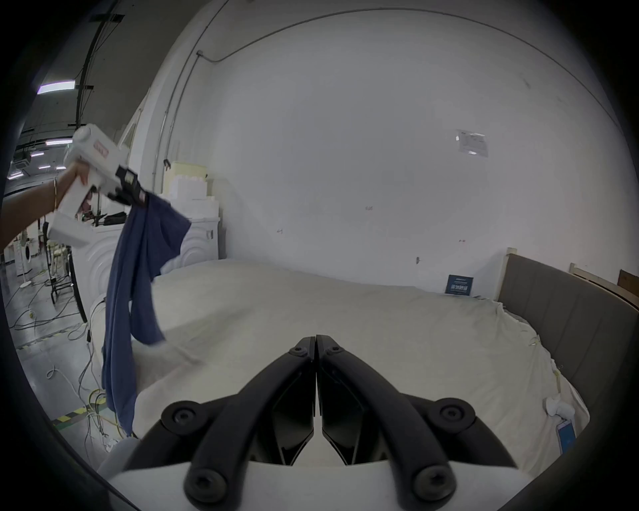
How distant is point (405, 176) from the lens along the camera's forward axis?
1.008 metres

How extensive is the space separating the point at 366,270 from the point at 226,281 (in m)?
0.850

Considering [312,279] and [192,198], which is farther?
[192,198]

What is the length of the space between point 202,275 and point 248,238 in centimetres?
61.3

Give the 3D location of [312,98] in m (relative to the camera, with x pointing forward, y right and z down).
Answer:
(1.118, -0.058, -1.205)

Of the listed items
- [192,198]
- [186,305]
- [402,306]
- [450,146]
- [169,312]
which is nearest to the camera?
[169,312]

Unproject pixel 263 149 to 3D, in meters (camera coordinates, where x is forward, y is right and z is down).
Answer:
(1.345, -0.458, -0.865)

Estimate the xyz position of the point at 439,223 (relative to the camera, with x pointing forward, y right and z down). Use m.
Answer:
(0.975, 0.716, -0.193)

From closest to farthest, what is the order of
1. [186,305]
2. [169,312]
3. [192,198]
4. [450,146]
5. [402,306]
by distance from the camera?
[169,312] < [186,305] < [402,306] < [450,146] < [192,198]

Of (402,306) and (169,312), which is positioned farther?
(402,306)

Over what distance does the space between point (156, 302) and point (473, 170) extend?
5.978ft

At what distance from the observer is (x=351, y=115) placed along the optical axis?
1047mm

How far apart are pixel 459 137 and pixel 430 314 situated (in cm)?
107.6

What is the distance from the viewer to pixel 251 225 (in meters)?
1.495

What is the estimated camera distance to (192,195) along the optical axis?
4.067ft

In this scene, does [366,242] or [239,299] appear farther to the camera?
[366,242]

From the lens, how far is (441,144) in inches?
34.45

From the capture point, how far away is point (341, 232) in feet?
3.995

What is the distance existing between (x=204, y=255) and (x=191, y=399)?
52.83 inches

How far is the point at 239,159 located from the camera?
57.30 inches

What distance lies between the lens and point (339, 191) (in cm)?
117.9

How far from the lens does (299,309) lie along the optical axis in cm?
73.9

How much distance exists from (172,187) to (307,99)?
124.6 centimetres
